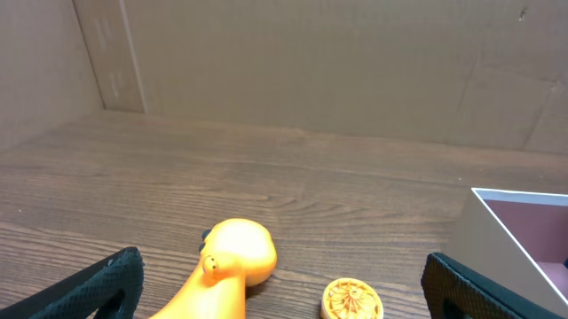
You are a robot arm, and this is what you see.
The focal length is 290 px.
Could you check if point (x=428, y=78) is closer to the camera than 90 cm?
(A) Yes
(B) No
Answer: A
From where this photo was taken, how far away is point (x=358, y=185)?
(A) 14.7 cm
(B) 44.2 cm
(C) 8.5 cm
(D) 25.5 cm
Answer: B
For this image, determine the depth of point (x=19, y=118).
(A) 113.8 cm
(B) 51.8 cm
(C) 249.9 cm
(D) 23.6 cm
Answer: B
